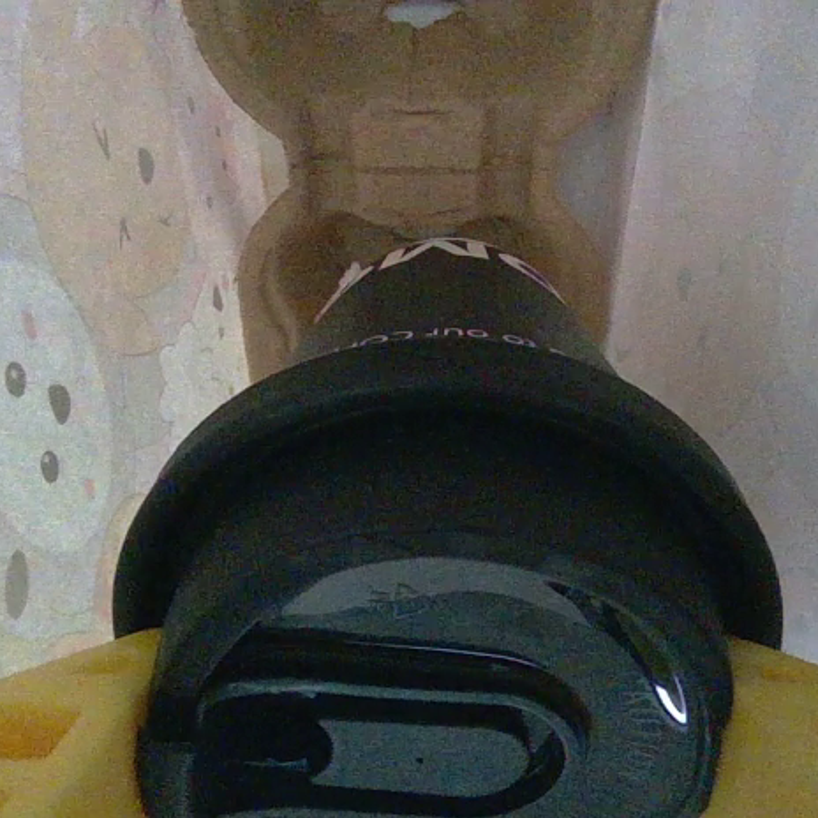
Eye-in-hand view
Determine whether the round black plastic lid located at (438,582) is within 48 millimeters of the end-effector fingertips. yes
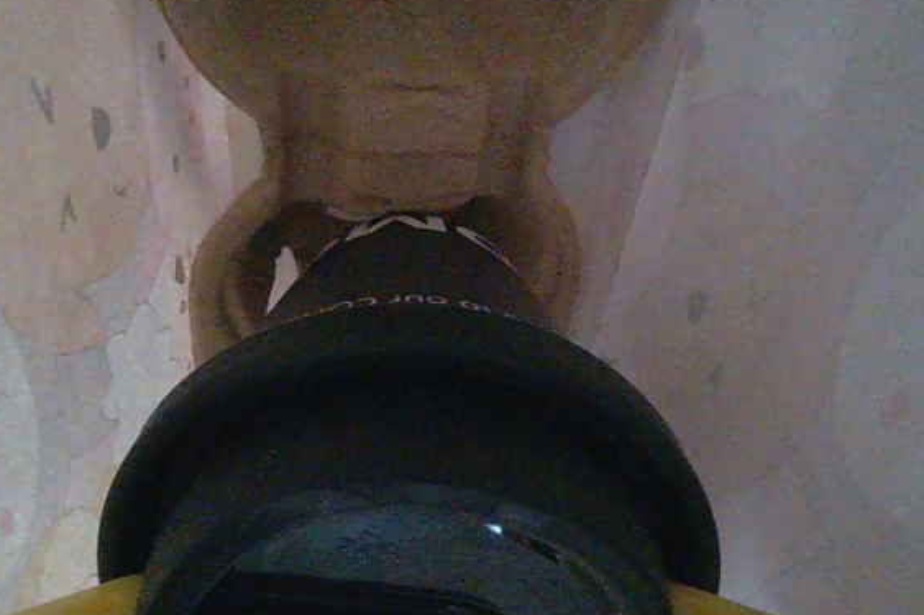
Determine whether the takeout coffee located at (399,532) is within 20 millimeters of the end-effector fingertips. no
